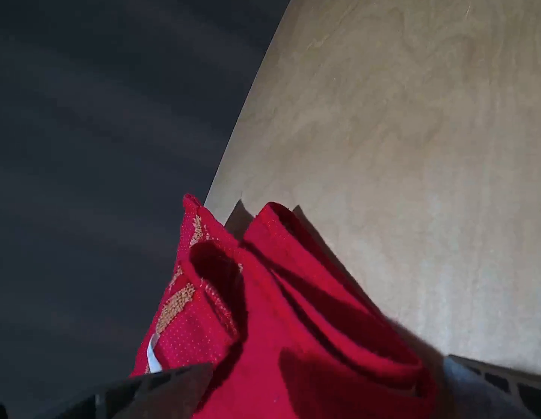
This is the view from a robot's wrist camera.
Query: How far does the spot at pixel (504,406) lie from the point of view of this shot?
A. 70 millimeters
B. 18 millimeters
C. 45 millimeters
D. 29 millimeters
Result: A
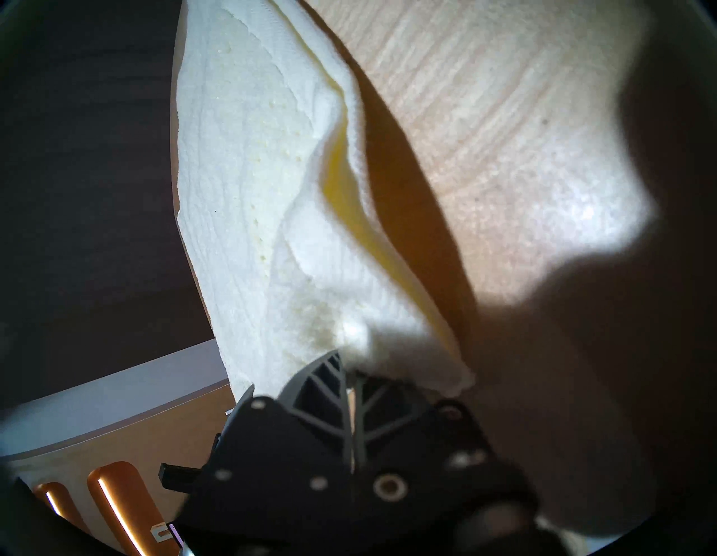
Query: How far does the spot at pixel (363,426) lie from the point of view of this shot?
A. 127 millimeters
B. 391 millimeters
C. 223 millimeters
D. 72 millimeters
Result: D
